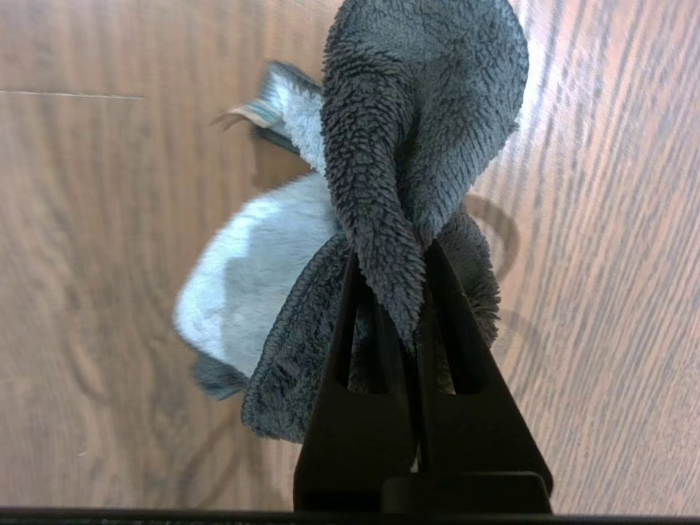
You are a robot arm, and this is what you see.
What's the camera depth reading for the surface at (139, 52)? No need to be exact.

0.19 meters.

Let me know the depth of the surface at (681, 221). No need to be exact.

0.22 meters.

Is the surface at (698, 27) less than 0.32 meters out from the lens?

Yes.

